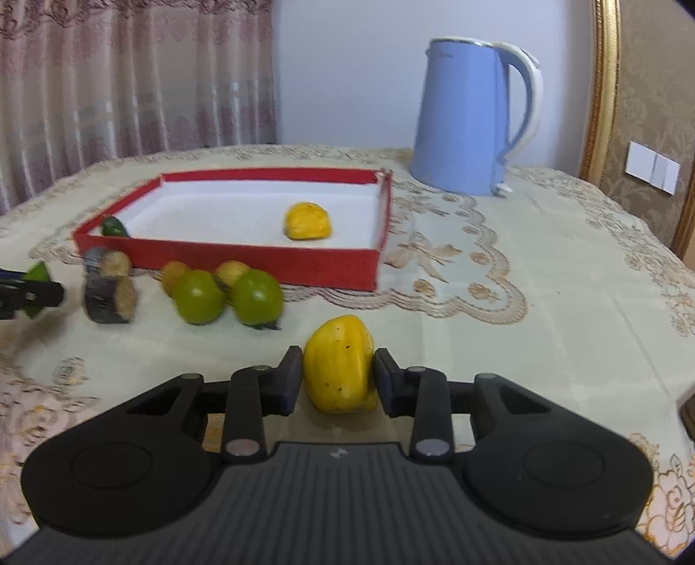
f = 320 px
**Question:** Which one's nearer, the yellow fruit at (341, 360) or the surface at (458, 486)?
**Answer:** surface at (458, 486)

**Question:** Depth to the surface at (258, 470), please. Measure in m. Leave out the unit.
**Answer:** 0.050

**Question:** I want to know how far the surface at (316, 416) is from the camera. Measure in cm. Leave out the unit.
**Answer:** 14.7

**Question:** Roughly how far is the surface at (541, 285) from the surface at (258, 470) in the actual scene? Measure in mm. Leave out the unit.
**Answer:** 273

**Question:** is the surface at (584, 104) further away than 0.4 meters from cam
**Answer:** yes

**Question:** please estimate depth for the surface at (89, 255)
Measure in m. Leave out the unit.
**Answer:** 0.220

